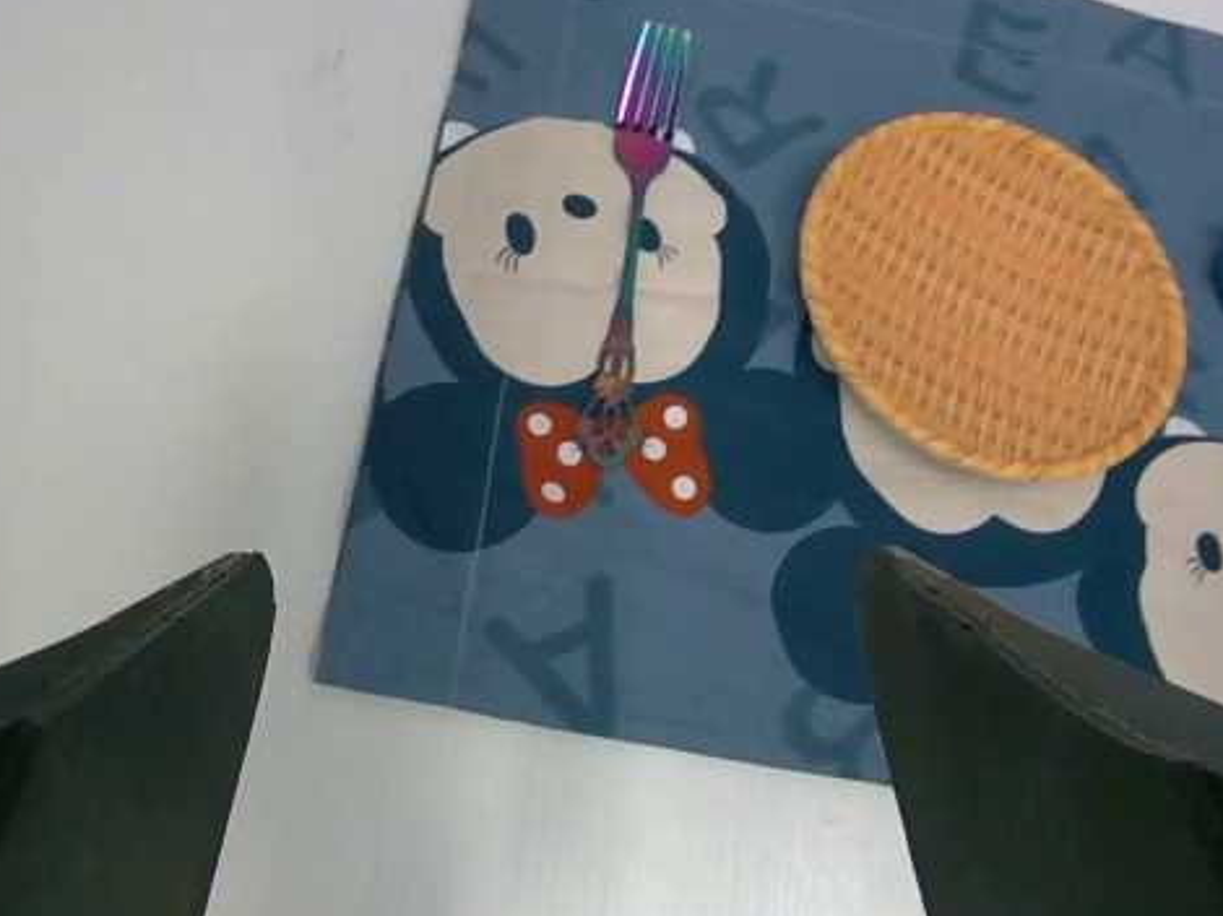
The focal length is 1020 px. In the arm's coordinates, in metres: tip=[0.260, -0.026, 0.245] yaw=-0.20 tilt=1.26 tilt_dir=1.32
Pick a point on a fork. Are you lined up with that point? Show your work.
Fork: pixel (607, 430)
Going straight down, the gripper lands at: (456, 741)
Offset right in the image ≈ 0.054 m
Offset up in the image ≈ 0.121 m
Image right, in the arm's axes = (cos(yaw), sin(yaw)) = (cos(-0.20), sin(-0.20)) = (0.980, -0.199)
Image up, in the arm's axes = (-sin(yaw), cos(yaw)) = (0.199, 0.980)
Move = offset right × image right + offset up × image up = 0.054 × (0.980, -0.199) + 0.121 × (0.199, 0.980) = (0.077, 0.108) m
Target = tip + move = (0.260, -0.026) + (0.077, 0.108) = (0.337, 0.082) m
Length of the move = √(0.077² + 0.108²) = 0.133 m
Lined up (within 0.02 m)? 0.133 ≥ 0.02, so no
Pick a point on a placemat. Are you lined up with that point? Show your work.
Placemat: pixel (649, 620)
Going straight down, the gripper lands at: (456, 741)
Offset right in the image ≈ 0.070 m
Offset up in the image ≈ 0.046 m
Image right, in the arm's axes = (cos(yaw), sin(yaw)) = (cos(-0.20), sin(-0.20)) = (0.980, -0.199)
Image up, in the arm's axes = (-sin(yaw), cos(yaw)) = (0.199, 0.980)
Move = offset right × image right + offset up × image up = 0.070 × (0.980, -0.199) + 0.046 × (0.199, 0.980) = (0.078, 0.031) m
Target = tip + move = (0.260, -0.026) + (0.078, 0.031) = (0.338, 0.005) m
Length of the move = √(0.078² + 0.031²) = 0.084 m
Lined up (within 0.02 m)? 0.084 ≥ 0.02, so no
